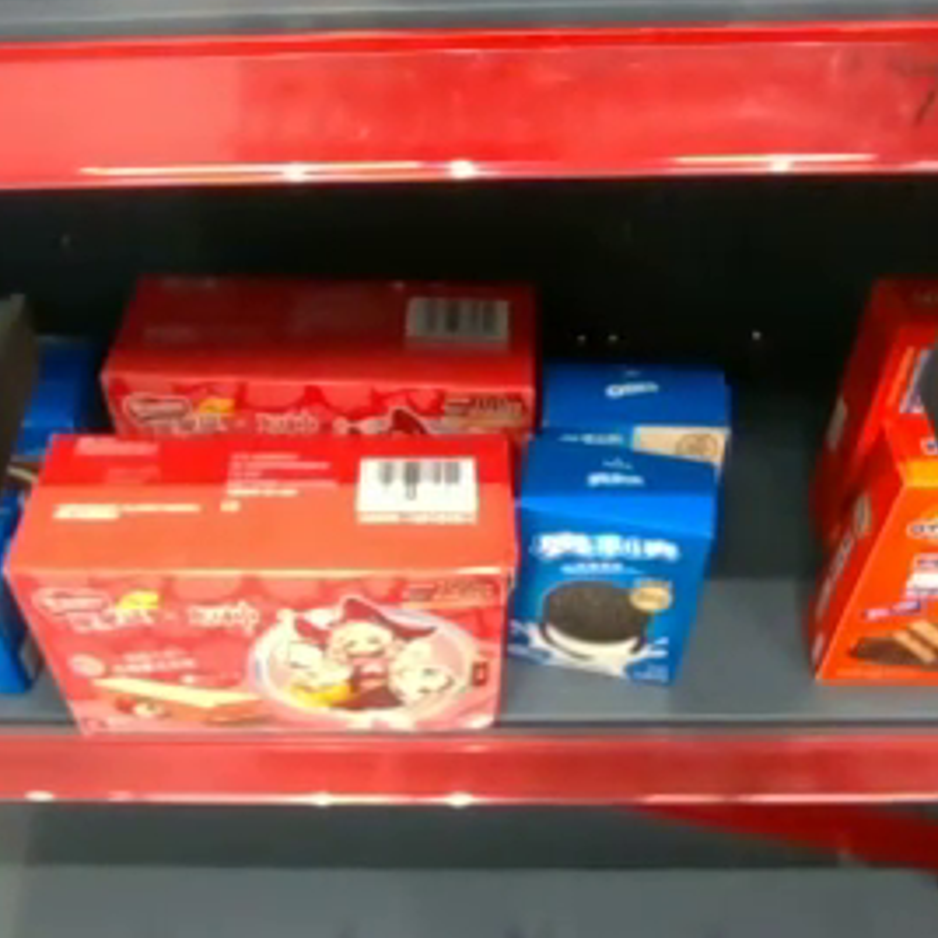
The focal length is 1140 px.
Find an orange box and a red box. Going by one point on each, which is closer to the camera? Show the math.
Orange box: at (904, 621), depth ≈ 59.8 cm
Red box: at (260, 579), depth ≈ 53.5 cm
Comparison: 53.5 < 59.8
Answer: red box
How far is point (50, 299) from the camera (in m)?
0.806
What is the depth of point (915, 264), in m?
0.763
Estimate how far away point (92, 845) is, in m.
1.040
